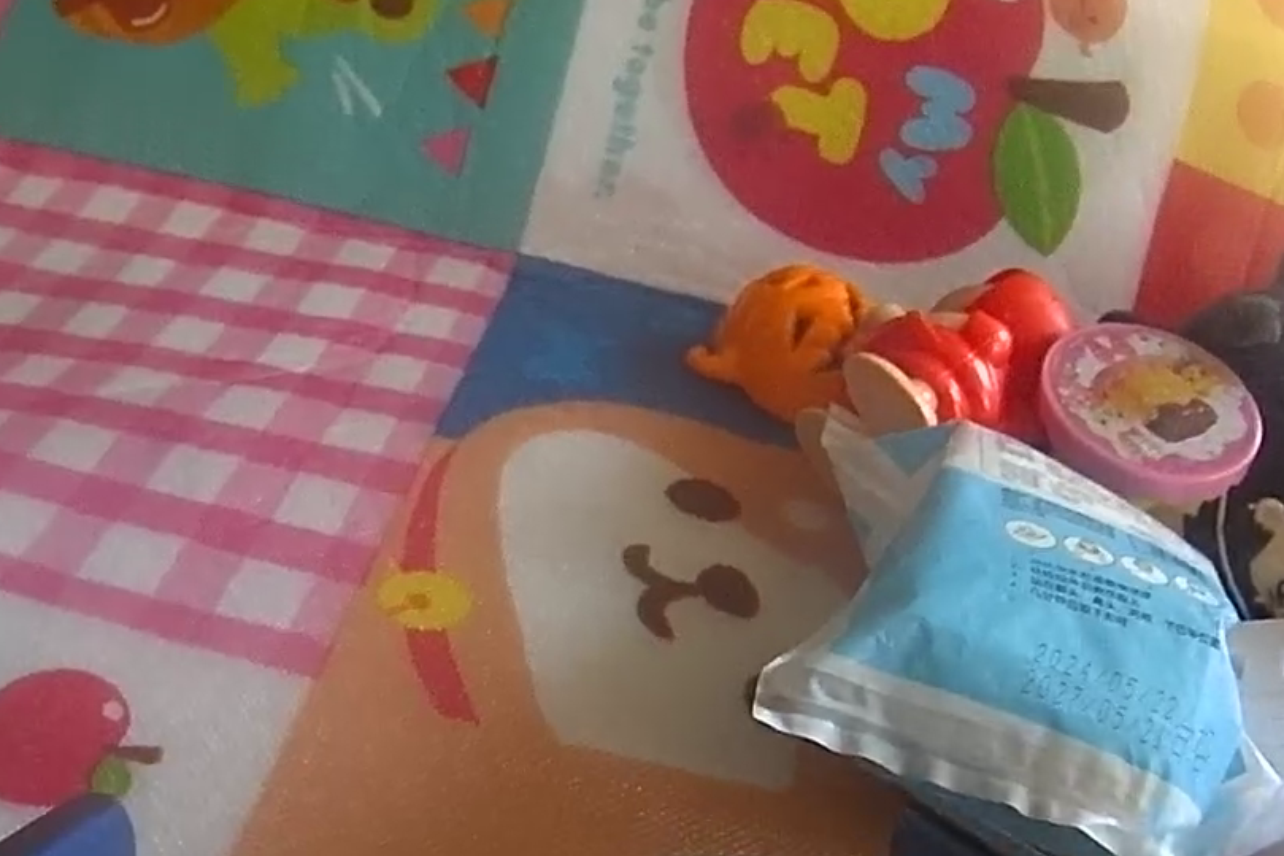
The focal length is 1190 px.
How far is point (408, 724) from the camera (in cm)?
19.5
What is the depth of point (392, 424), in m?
0.272
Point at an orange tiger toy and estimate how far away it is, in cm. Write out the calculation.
Position in the image: (797, 335)
Edge pixels: (751, 399), (826, 270)
Apparent span = √((826 − 751)² + (399 − 270)²) = 149 px
Real span ≈ 4.0 cm
Distance from the camera = focal length × real span / apparent span = 1190 × 4.0 / 149 = 31.9 cm
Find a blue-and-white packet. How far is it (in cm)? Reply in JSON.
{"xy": [1011, 645], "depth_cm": 15.9}
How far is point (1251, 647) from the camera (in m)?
0.200
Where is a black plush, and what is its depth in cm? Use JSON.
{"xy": [1281, 359], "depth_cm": 24.2}
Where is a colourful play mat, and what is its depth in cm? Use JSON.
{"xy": [123, 359], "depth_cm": 28.3}
